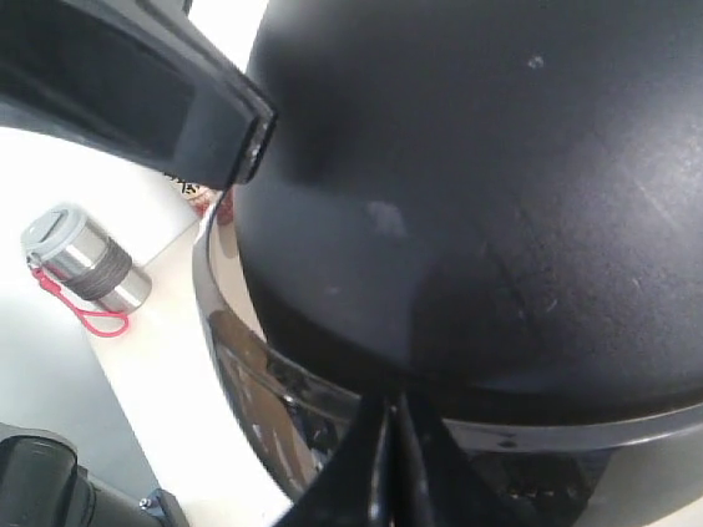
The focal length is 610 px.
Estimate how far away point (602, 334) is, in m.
0.116
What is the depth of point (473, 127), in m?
0.122
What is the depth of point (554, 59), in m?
0.116
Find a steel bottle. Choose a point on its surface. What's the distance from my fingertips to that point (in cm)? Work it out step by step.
Where the fingertips would meet: pixel (394, 434), depth ~ 12.0 cm
Steel bottle: pixel (81, 261), depth ~ 75.7 cm
Ahead = object depth - fingertip depth = 75.7 - 12.0 = 63.7 cm
Right of the fingertips ~ -38.5 cm
Down from the fingertips ~ -4.5 cm
Straight-line distance = sqrt(ahead**2 + right**2 + down**2) = sqrt(63.7**2 + (-38.5)**2 + (-4.5)**2) = 74.6 cm
